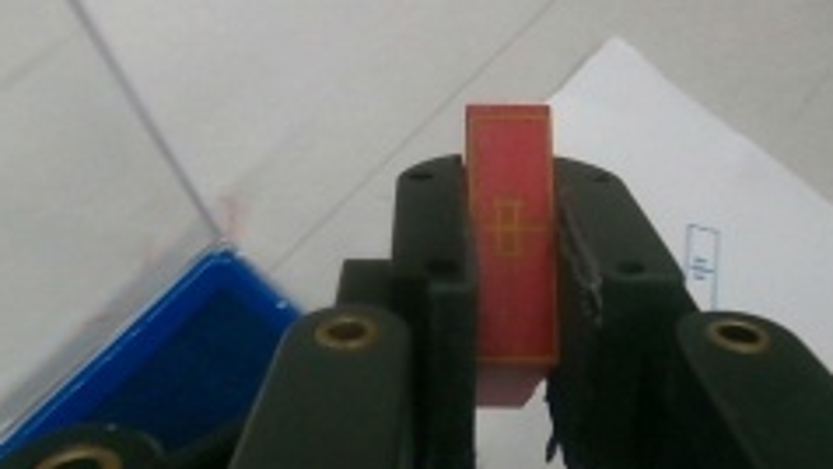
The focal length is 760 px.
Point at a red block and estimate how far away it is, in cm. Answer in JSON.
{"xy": [512, 194], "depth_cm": 10.5}
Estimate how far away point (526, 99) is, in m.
0.247
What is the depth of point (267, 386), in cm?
7.1
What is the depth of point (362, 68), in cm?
24.5
